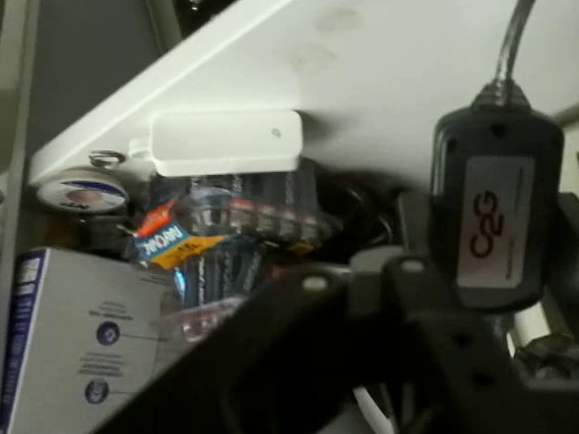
Compare point <576, 294> with point <466, 328>: which one is closer to the camera?
Answer:
Point <466, 328>.
Say whether point <555, 279> is located less than 2 inches from the camera that shot this.
Answer:
Nope.
Compare the depth of point <202, 220> and point <418, 161>. Which is farther?
Answer:
Point <418, 161>.
What depth would a depth sensor at the camera report for point <203, 103> in inches? Roughly is fine. Write numbers in words.
Answer:
Twelve inches.
Is point <406, 255> at less than 3 inches from the camera?
Answer:
Nope.
What's the as-the-crow-flies distance from point <406, 255> to point <202, 220> in inches? Roughly is fine. Write numbers in words.
Answer:
Eight inches.
